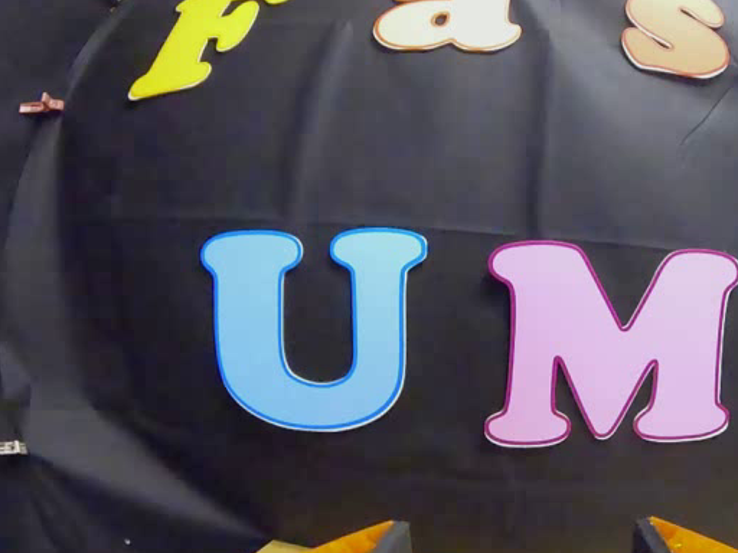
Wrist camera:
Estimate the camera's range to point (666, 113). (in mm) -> Maybe 540 millimeters.
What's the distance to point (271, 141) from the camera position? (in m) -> Somewhere near 0.641 meters.
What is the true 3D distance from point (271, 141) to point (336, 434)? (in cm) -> Around 46.3 centimeters.
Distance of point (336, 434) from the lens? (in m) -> Depth: 0.605 meters.
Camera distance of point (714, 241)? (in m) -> Depth: 0.494 meters.
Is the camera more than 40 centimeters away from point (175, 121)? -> yes
